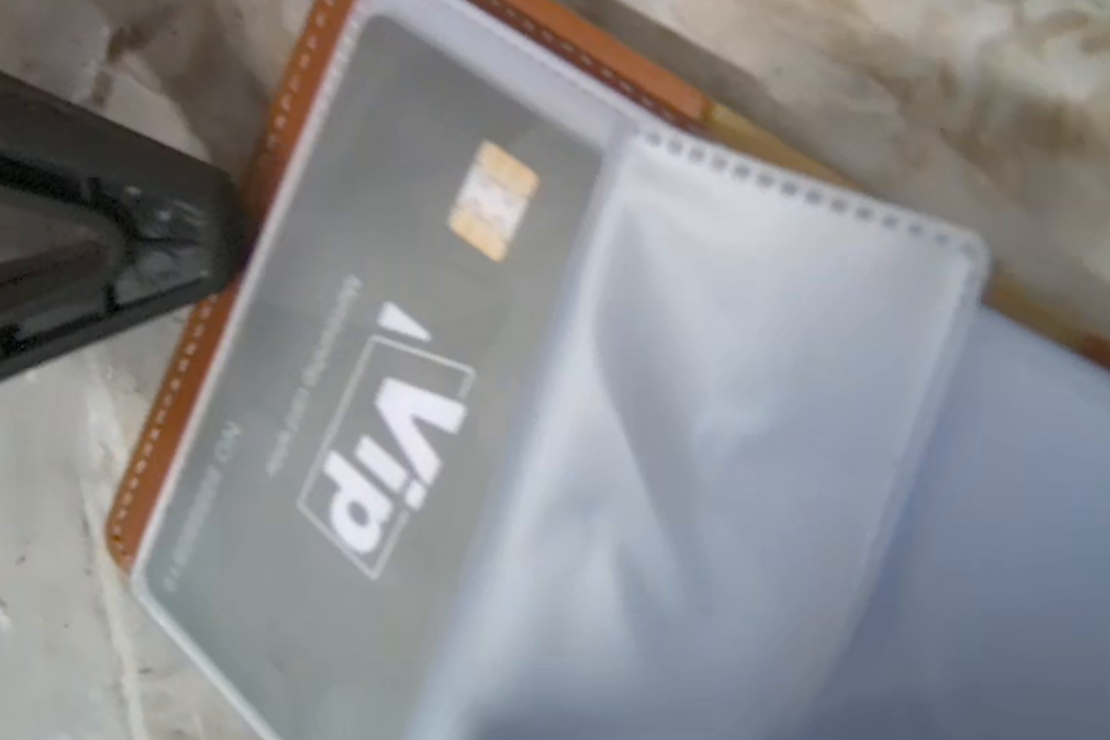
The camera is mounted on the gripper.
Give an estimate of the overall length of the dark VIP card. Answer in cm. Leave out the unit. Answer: 8.6
